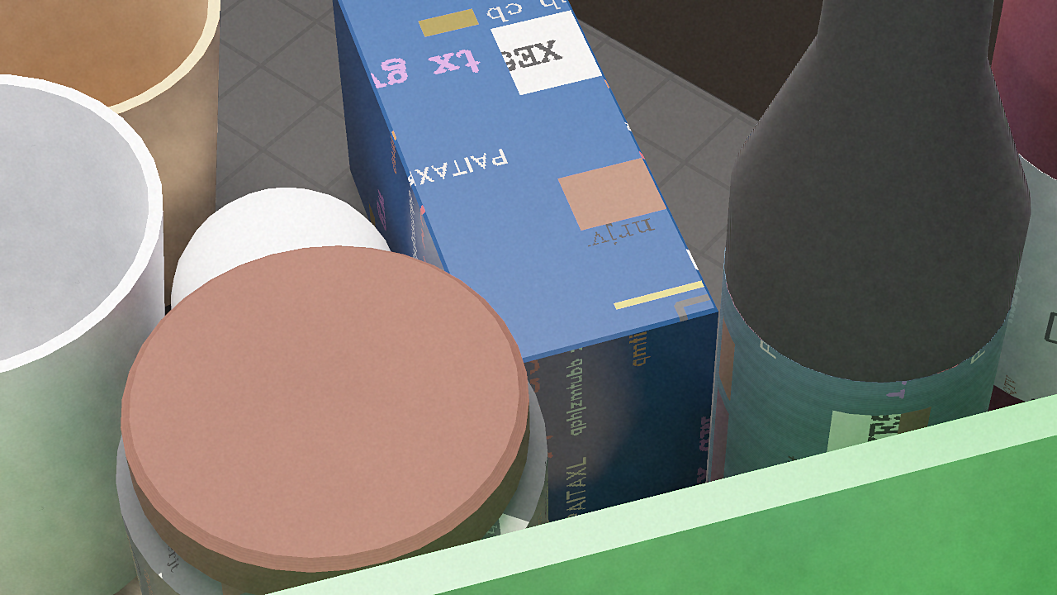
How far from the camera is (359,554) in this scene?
45.9 cm

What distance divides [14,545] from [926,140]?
0.768 ft

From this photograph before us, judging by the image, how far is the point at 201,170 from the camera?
2.014ft

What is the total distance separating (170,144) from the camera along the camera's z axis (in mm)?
590

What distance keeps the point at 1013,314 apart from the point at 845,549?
10.2 centimetres

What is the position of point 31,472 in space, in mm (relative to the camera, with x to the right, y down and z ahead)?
(-108, 38, 523)

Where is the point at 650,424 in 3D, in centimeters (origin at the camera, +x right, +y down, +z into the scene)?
(2.9, 3.0, 57.1)

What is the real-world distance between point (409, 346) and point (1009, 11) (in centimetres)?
14.6

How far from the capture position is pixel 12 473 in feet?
1.709

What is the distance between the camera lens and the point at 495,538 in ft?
1.478

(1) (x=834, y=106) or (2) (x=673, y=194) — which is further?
(2) (x=673, y=194)

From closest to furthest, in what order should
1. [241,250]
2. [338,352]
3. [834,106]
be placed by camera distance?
1. [834,106]
2. [338,352]
3. [241,250]

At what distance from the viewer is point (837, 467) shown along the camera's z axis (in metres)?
0.460

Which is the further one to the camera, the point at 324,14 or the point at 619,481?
the point at 324,14

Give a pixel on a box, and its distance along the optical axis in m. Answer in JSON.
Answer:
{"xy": [538, 226], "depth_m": 0.562}

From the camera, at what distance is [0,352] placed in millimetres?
597

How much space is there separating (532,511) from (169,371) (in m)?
0.079

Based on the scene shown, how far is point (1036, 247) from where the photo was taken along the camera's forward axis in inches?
20.91
